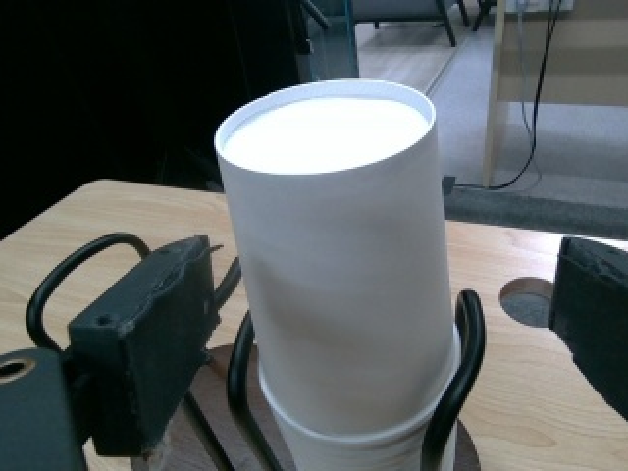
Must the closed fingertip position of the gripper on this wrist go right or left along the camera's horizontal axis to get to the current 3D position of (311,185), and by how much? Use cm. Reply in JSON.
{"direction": "left", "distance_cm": 1.8}

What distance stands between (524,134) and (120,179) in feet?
5.100

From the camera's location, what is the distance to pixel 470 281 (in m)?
0.328

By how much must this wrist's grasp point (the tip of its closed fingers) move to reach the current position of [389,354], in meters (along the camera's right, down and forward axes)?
(0.003, 0.026, 0.004)

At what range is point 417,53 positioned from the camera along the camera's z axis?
2784mm

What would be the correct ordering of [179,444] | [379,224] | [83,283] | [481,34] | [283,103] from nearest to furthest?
[379,224] → [283,103] → [179,444] → [83,283] → [481,34]

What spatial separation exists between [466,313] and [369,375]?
0.053m

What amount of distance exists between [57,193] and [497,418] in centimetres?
129.6

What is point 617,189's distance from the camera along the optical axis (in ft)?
4.486

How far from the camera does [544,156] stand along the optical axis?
160.2cm

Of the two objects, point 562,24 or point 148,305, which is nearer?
point 148,305

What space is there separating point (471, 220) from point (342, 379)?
136.5 centimetres

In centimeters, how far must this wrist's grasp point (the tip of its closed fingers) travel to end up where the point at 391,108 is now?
4.0

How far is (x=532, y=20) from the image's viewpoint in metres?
1.117

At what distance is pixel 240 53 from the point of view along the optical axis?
49.79 inches

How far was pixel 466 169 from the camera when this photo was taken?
1.618 metres

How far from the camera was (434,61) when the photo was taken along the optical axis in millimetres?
2619

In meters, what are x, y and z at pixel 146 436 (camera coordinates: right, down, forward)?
(-0.026, 0.032, 0.069)

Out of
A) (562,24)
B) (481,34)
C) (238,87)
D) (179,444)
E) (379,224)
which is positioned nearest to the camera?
(379,224)

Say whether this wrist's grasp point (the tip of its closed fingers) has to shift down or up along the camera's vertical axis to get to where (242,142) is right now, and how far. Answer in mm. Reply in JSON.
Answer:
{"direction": "up", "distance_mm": 29}

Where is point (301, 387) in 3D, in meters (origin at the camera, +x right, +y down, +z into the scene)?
(-0.004, 0.046, 0.130)

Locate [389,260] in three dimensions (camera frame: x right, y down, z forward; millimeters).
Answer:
(18, 6, 101)

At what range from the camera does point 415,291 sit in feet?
0.359

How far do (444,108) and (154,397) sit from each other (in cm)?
221.0

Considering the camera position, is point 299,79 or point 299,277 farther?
point 299,79

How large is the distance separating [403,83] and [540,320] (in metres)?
2.341

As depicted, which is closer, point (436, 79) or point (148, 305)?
point (148, 305)
